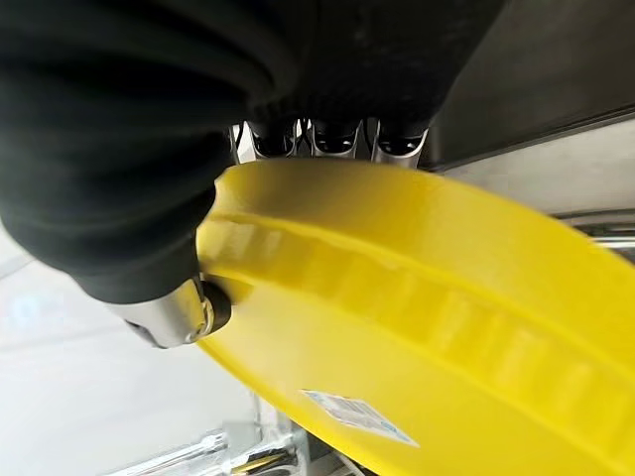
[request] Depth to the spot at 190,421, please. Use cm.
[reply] About 38.7cm
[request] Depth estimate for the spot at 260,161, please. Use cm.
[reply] About 10.5cm
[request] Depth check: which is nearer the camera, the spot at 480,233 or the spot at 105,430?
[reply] The spot at 480,233
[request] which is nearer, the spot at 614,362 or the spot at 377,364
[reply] The spot at 614,362
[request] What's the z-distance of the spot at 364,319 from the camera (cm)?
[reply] About 7.1cm
